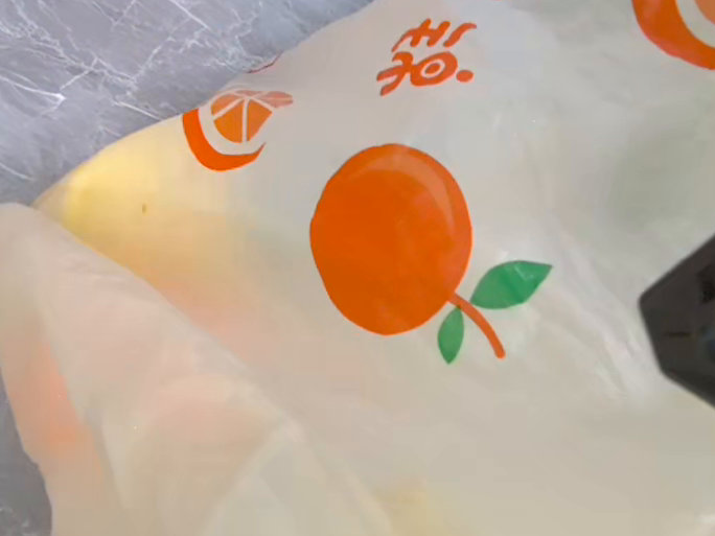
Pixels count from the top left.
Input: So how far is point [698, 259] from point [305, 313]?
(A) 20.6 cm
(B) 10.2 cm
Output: B
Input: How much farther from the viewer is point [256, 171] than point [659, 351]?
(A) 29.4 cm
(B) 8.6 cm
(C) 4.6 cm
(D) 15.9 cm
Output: B
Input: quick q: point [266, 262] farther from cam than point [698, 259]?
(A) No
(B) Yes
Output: B
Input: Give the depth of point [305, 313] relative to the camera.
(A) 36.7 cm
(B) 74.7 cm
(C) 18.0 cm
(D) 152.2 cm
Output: C
